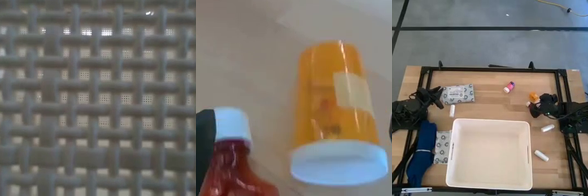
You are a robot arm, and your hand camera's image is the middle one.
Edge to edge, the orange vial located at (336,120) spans 37 mm.
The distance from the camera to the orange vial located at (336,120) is 122 mm.
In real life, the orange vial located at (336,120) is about 77 mm long.
